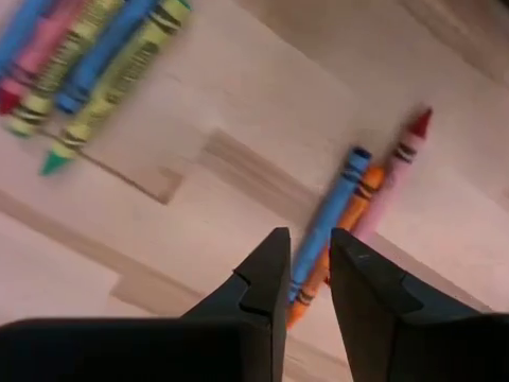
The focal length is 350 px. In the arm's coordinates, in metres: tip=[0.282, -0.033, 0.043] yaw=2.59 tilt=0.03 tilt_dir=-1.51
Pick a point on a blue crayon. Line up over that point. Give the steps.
Blue crayon: pixel (333, 207)
Going straight down, the gripper lands at: (308, 193)
Error right in the picture ~ 0.010 m
Error up in the picture ~ -0.005 m
Picture right, in the arm's axes = (cos(yaw), sin(yaw)) = (cos(2.59), sin(2.59)) = (-0.852, 0.524)
Picture up, in the arm's axes = (-sin(yaw), cos(yaw)) = (-0.524, -0.852)
Move = error right * picture right + error up * picture up = 0.010 * (-0.852, 0.524) + (-0.005) * (-0.524, -0.852) = (-0.006, 0.010) m
New position = tip + move = (0.282, -0.033) + (-0.006, 0.010) = (0.276, -0.023) m
Length of the move = sqrt((-0.006)**2 + 0.010**2) = 0.012 m
Already lined up (within 0.02 m)? 0.012 < 0.02, so yes
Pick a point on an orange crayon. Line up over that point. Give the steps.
Orange crayon: pixel (373, 176)
Going straight down, the gripper lands at: (308, 193)
Error right in the picture ~ 0.027 m
Error up in the picture ~ 0.010 m
Picture right, in the arm's axes = (cos(yaw), sin(yaw)) = (cos(2.59), sin(2.59)) = (-0.852, 0.524)
Picture up, in the arm's axes = (-sin(yaw), cos(yaw)) = (-0.524, -0.852)
Move = error right * picture right + error up * picture up = 0.027 * (-0.852, 0.524) + 0.010 * (-0.524, -0.852) = (-0.028, 0.006) m
New position = tip + move = (0.282, -0.033) + (-0.028, 0.006) = (0.254, -0.027) m
Length of the move = sqrt((-0.028)**2 + 0.006**2) = 0.029 m
Already lined up (within 0.02 m)? 0.029 >= 0.02, so no
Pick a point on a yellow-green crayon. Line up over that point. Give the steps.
Yellow-green crayon: pixel (123, 68)
Going straight down, the gripper lands at: (308, 193)
Error right in the picture ~ -0.072 m
Error up in the picture ~ 0.053 m
Picture right, in the arm's axes = (cos(yaw), sin(yaw)) = (cos(2.59), sin(2.59)) = (-0.852, 0.524)
Picture up, in the arm's axes = (-sin(yaw), cos(yaw)) = (-0.524, -0.852)
Move = error right * picture right + error up * picture up = -0.072 * (-0.852, 0.524) + 0.053 * (-0.524, -0.852) = (0.034, -0.083) m
New position = tip + move = (0.282, -0.033) + (0.034, -0.083) = (0.316, -0.116) m
Length of the move = sqrt(0.034**2 + (-0.083)**2) = 0.090 m
Already lined up (within 0.02 m)? 0.090 >= 0.02, so no
